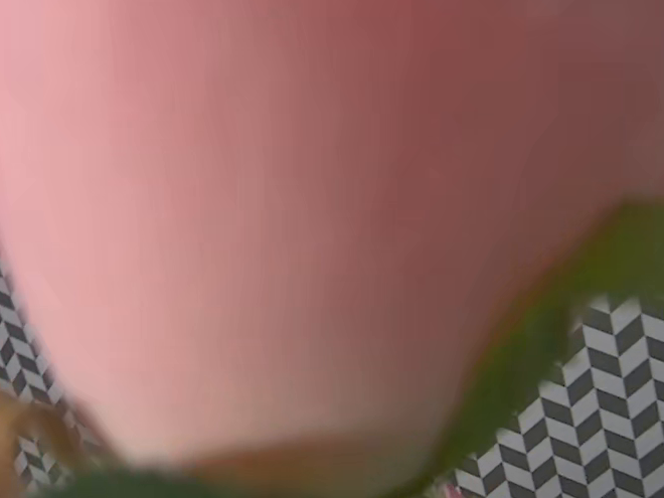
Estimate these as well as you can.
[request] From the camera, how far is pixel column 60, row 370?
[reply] 9.0 cm.
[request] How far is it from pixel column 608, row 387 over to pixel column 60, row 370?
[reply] 60.8 cm.
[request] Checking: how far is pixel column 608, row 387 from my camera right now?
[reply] 62.4 cm.
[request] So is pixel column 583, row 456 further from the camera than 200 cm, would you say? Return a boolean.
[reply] False
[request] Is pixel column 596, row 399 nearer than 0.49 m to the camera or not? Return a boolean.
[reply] False
